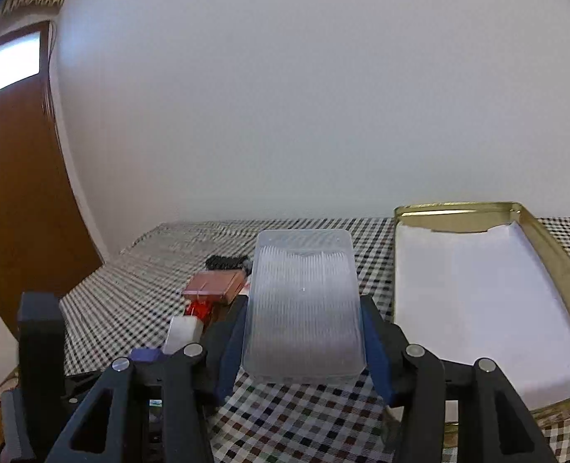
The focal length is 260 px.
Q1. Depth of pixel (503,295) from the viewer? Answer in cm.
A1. Around 18.0cm

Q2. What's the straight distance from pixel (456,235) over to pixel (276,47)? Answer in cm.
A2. Around 43.9cm

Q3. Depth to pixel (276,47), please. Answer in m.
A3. Around 0.386m

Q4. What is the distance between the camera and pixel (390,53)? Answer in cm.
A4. Around 30.4cm

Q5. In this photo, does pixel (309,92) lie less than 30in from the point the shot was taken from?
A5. Yes

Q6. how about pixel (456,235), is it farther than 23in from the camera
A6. No

